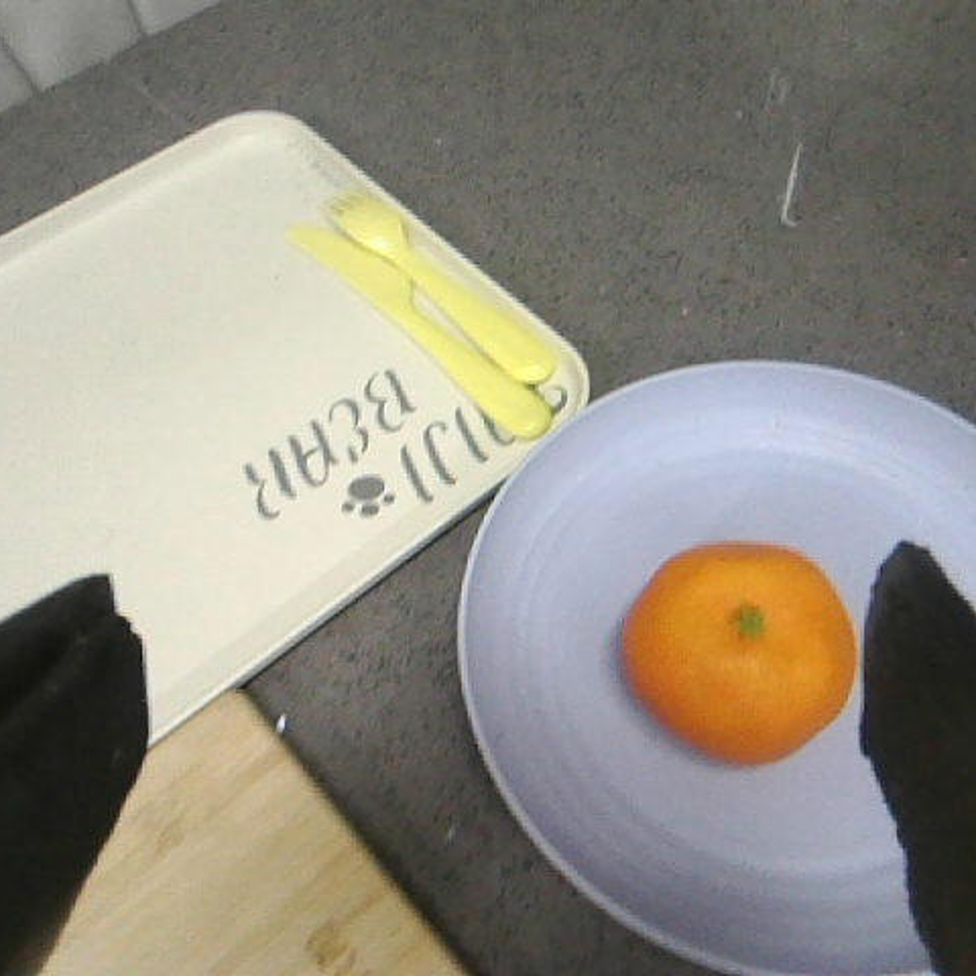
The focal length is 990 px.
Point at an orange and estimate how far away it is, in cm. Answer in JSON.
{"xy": [739, 631], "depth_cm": 30.2}
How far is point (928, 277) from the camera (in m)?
0.457
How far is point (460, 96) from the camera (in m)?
0.546
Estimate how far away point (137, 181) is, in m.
0.508
